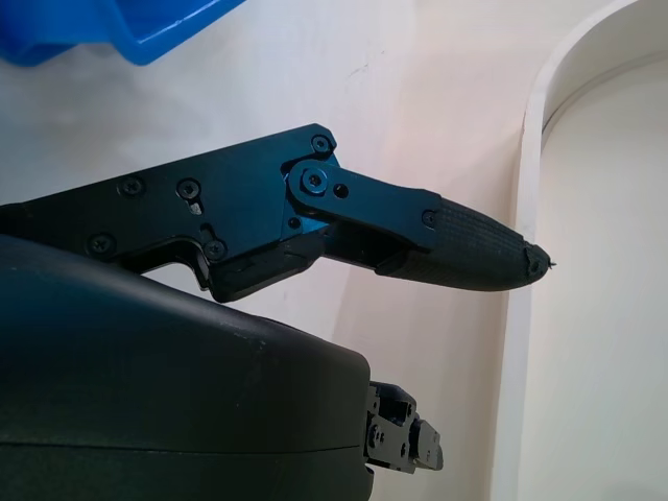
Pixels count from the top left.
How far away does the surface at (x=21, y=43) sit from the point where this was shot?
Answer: 0.17 m
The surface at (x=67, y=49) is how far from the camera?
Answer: 0.18 m
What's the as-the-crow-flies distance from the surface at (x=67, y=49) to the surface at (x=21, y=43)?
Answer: 0.02 m
